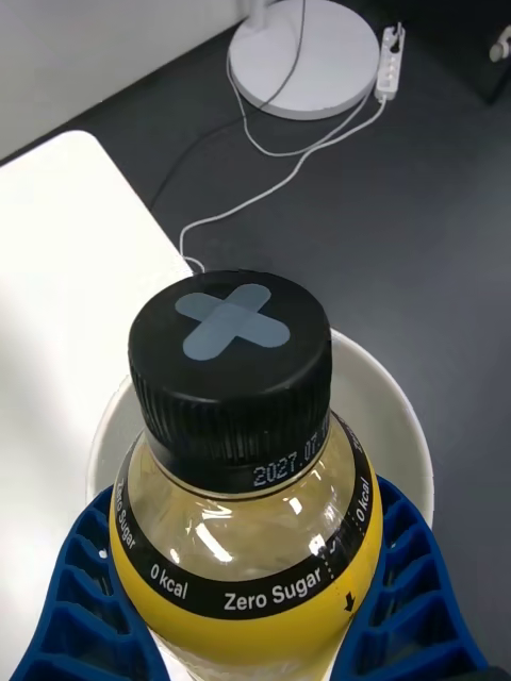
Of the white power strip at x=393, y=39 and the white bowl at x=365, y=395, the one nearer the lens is the white bowl.
